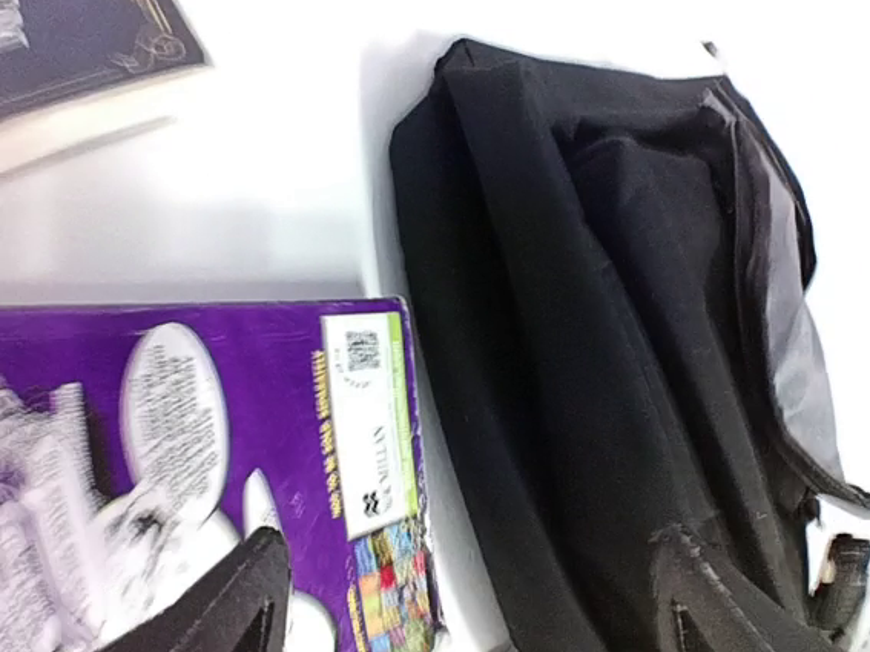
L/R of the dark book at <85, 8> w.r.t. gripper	left
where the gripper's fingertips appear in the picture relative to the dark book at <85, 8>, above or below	below
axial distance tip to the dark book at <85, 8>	0.058 m
